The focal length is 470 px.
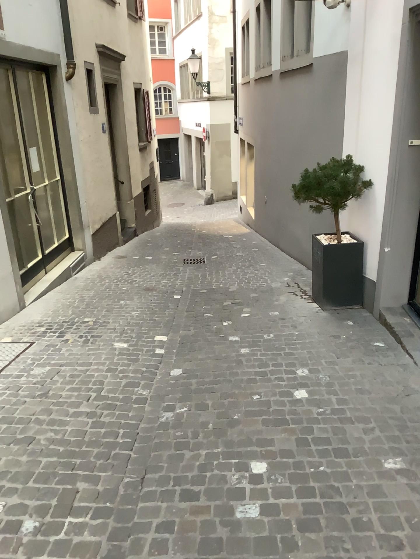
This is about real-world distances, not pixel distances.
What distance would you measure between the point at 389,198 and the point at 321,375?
1.70 meters

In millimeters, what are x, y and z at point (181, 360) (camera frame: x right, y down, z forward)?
(-234, 660, 3732)

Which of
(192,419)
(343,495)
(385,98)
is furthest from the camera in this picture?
(385,98)

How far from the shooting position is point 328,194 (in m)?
4.52

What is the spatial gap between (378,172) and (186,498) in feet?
10.3

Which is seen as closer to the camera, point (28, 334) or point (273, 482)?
point (273, 482)

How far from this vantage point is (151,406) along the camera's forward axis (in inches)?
119

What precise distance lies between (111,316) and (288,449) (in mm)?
2736

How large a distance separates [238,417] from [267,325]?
167 cm

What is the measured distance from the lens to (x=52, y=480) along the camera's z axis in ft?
7.62

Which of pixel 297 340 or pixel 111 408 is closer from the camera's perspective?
pixel 111 408

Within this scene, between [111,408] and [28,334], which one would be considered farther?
[28,334]

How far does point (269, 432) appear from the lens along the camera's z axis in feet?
8.72

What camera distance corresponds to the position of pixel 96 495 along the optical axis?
222 centimetres

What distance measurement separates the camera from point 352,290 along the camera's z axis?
4.77m

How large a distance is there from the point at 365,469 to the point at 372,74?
11.6 feet

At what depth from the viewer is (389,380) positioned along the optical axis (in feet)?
10.5

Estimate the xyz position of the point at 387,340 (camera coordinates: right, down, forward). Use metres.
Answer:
(1.46, 0.52, 3.87)

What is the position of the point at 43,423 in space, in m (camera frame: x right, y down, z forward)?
(-1.01, 0.88, 2.81)

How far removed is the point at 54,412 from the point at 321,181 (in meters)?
3.25

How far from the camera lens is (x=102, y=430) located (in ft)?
9.01

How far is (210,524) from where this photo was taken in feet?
6.59

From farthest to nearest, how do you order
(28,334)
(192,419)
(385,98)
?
(28,334) > (385,98) > (192,419)
